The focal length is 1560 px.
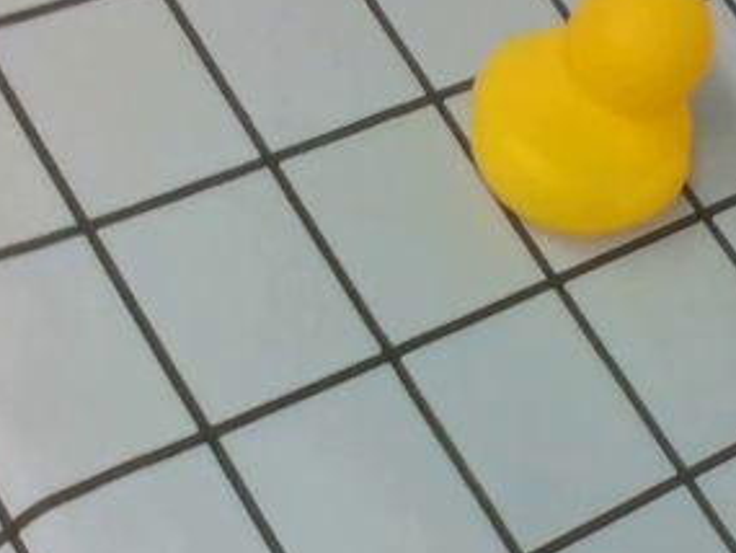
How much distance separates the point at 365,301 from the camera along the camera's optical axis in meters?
0.311

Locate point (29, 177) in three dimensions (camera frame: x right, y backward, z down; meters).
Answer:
(-0.065, -0.309, -0.019)

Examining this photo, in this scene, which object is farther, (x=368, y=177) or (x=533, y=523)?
(x=368, y=177)

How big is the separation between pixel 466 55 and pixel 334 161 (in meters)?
0.044

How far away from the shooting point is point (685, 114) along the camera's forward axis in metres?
0.322

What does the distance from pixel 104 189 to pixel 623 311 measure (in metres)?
0.108

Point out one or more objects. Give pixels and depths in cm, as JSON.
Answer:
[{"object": "duck", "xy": [592, 102], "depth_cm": 31.2}]

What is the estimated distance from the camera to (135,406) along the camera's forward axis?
11.41 inches

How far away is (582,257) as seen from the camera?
327mm

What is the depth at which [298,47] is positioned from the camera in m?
0.338

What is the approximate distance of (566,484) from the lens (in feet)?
0.986

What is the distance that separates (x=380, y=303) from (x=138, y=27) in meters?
0.078

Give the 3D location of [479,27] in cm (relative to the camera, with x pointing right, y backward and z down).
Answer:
(2.5, -35.2, -5.5)

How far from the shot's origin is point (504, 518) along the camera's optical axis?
0.294m

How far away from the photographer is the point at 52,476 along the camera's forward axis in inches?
11.04

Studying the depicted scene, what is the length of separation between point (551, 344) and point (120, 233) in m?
0.088
